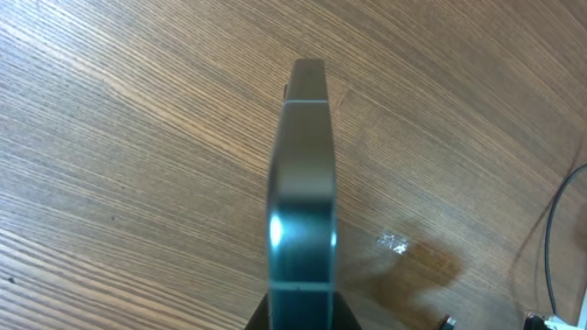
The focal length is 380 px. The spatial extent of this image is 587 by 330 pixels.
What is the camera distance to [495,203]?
0.392m

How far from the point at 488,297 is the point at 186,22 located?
413 mm

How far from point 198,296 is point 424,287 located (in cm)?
22.6

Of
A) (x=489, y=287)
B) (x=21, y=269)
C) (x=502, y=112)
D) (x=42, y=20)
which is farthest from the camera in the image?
(x=489, y=287)

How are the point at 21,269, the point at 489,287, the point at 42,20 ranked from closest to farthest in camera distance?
the point at 42,20 → the point at 21,269 → the point at 489,287

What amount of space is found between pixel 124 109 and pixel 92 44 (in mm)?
48

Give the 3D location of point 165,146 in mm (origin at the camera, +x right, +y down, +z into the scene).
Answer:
(-99, -14, 297)

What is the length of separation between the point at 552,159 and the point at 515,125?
69mm

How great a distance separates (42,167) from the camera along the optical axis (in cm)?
27.8

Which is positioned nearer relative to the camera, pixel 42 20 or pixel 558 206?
pixel 42 20

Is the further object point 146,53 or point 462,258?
point 462,258

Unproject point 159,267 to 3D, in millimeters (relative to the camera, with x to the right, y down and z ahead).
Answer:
(-110, 84, 311)

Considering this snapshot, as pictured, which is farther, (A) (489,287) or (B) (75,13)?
(A) (489,287)

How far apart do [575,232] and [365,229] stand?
0.278 m

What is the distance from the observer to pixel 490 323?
41.9cm

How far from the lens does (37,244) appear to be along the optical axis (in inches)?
11.21

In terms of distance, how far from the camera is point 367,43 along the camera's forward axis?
327mm

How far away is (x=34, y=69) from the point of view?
0.267 meters

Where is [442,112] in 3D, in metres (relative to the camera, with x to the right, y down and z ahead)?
(0.143, -0.050, 0.357)

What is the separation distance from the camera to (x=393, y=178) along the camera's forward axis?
13.96 inches

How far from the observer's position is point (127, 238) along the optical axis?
0.987 ft

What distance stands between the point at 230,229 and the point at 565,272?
0.407m

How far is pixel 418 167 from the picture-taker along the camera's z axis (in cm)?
35.9
